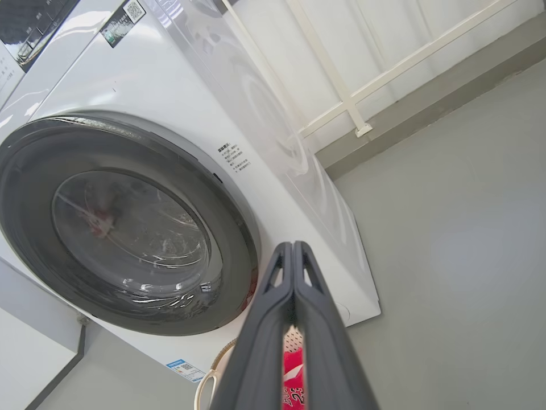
(1) Next: depth of point 453,148 minus depth of point 219,186. Measure in inches.
Solution: Around 17 inches
(2) Next: depth of point 334,93 minus depth of point 406,195. Measure in inches.
Solution: Around 12 inches
(3) Next: depth of point 449,138 minus depth of point 151,55. Measure in inches.
Solution: Around 22 inches
(4) Give me the depth of point 231,209. Measure in inches.
Solution: Around 16 inches
